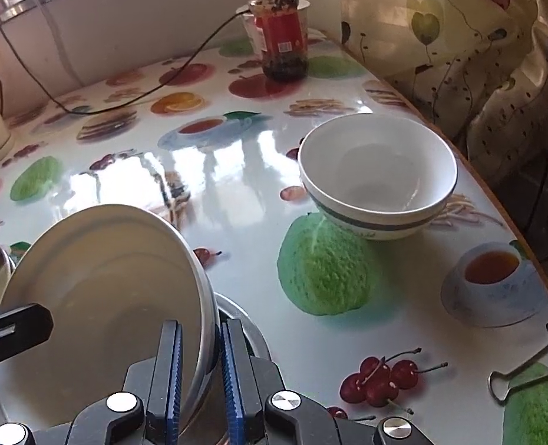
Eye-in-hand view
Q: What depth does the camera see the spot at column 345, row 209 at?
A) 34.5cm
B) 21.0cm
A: B)
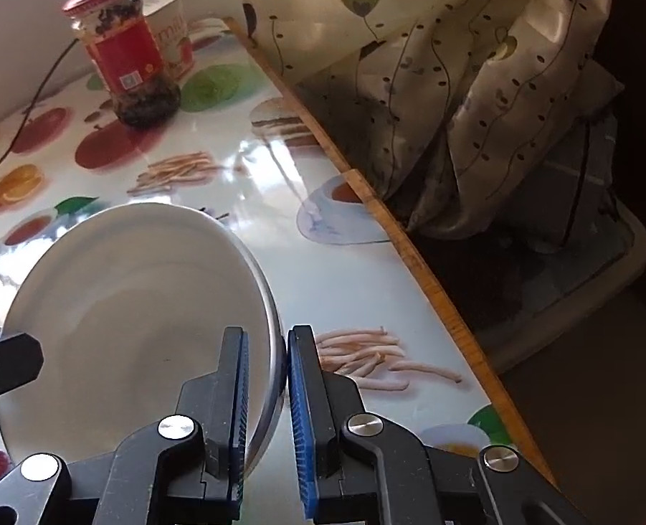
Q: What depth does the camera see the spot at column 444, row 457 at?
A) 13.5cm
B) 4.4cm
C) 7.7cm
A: C)
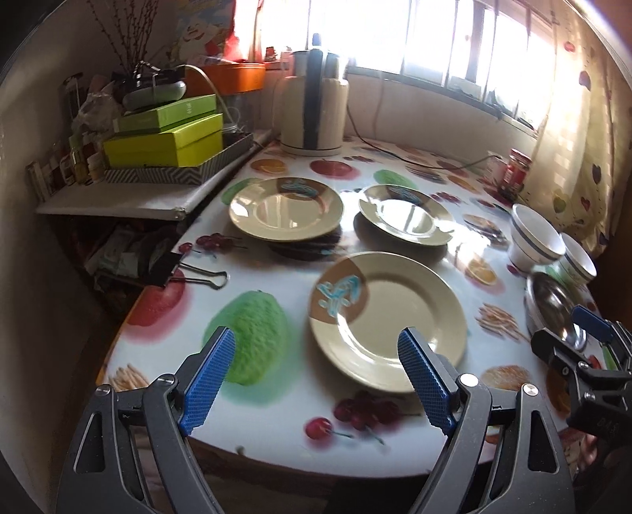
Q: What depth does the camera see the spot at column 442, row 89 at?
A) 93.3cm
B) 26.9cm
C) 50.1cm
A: C)
